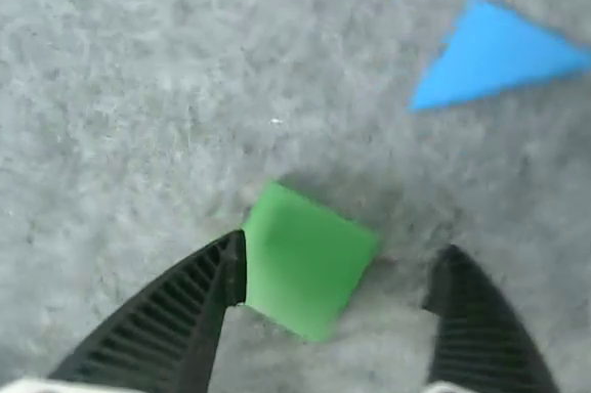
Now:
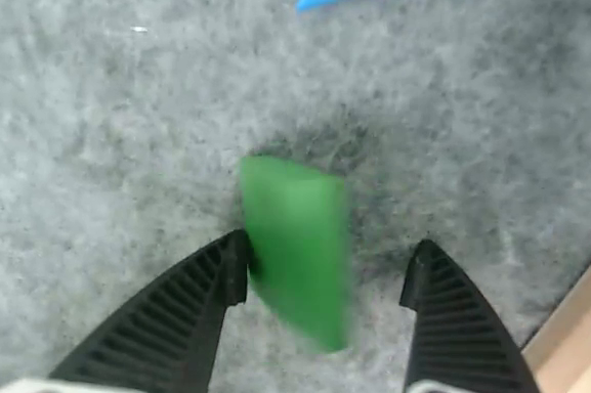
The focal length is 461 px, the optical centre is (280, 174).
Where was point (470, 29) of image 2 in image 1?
[551, 133]
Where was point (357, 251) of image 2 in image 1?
hidden
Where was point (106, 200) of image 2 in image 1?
hidden
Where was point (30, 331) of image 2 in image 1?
hidden
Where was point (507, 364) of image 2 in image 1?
on the gripper
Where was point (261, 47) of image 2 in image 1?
[375, 138]
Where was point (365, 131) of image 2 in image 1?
[459, 210]
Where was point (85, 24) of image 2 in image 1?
[238, 113]
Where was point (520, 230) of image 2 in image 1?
out of view
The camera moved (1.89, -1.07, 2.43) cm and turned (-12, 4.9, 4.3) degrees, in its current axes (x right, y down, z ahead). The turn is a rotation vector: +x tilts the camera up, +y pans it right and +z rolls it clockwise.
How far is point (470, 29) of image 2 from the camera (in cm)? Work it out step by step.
Same point in image 1: (551, 133)
Lens distortion: small
With the camera's turn undone = (551, 133) rotated by (12, -4.9, -4.3) degrees = (504, 17)
Parallax in x = 504 - 470 = 34 px
Pixels from centre = 504 - 280 = 224 px
Depth = (focal length * move right - pixels from centre * move ahead) / parallax = (461 * 1.89 - 224 * 2.43) / 34 = (871.29 - 544.32) / 34 = 326.97 / 34 = 9.6 cm
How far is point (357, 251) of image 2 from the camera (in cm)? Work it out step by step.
Same point in image 1: hidden, so can't triangulate
Depth ≈ 11.9 cm
